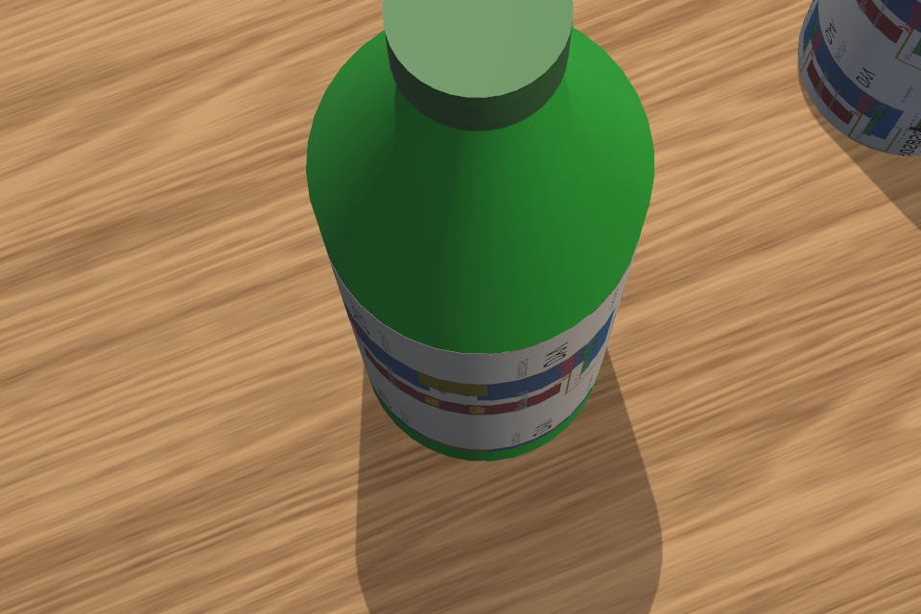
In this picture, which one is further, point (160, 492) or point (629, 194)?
point (160, 492)

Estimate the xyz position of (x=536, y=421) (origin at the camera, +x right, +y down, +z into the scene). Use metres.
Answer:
(0.020, 0.030, 0.376)

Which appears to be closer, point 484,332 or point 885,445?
point 484,332

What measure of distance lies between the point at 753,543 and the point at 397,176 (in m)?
0.197

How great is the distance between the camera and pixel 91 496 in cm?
41.5

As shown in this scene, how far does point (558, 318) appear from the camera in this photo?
11.29 inches

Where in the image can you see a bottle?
[481,216]

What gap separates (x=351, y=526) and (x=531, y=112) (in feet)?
0.662

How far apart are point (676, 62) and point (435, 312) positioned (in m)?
0.201

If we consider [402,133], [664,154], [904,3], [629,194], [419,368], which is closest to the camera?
[402,133]

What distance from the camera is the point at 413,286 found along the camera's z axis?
27.4 cm

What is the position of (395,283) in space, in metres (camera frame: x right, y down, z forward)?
(-0.012, -0.004, 0.276)

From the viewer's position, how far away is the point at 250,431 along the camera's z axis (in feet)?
1.375

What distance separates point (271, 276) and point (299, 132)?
4.6 cm

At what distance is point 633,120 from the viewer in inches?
11.08

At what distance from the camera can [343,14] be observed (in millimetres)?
456

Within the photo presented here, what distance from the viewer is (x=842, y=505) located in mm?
410

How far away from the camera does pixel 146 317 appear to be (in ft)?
1.409
